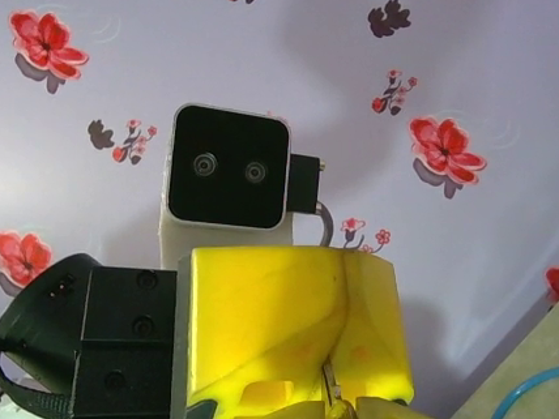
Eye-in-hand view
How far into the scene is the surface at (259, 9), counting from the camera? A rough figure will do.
27 in
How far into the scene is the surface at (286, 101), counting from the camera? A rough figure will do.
27 in
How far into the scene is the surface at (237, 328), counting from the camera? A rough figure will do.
4 in
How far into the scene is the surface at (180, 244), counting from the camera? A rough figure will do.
7 in
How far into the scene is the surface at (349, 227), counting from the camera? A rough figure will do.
27 in
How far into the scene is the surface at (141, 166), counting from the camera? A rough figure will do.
28 in
